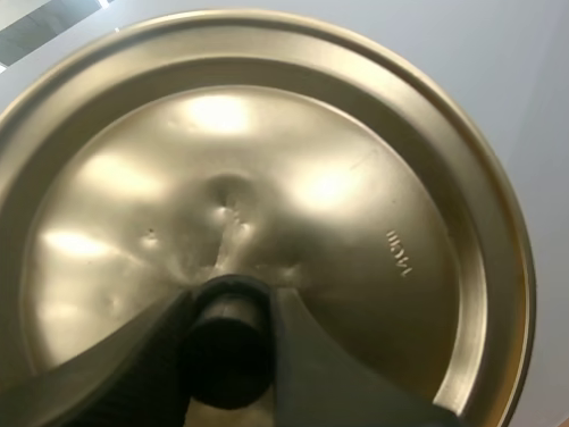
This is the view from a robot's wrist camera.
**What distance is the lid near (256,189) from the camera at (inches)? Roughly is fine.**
6 inches

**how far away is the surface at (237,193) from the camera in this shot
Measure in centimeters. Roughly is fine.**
16 centimeters

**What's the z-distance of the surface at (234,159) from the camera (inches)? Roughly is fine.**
6 inches

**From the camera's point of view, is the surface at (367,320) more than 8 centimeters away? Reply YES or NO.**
YES

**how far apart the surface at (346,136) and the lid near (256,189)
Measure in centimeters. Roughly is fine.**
4 centimeters

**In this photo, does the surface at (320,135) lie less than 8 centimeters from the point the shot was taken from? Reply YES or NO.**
NO

